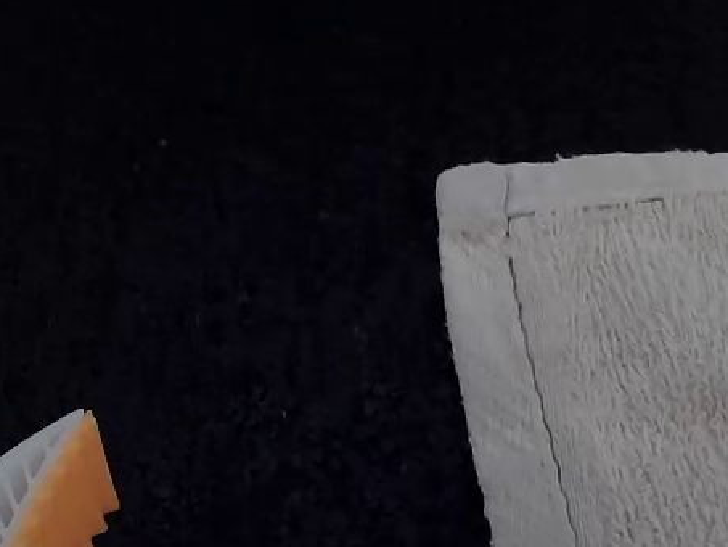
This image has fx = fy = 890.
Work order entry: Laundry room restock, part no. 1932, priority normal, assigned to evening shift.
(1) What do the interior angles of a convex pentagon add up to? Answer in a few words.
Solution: 540 degrees
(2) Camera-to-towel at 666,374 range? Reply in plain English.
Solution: That's 15.0 cm.
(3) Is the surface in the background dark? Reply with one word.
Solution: Yes
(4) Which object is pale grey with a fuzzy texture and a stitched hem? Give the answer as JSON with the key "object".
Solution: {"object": "towel"}
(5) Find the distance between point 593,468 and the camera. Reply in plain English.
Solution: 14.3 cm, roughly.
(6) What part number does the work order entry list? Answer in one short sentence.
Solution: The part number listed is 1932.
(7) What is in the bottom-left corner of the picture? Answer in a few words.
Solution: An orange and white gripper finger
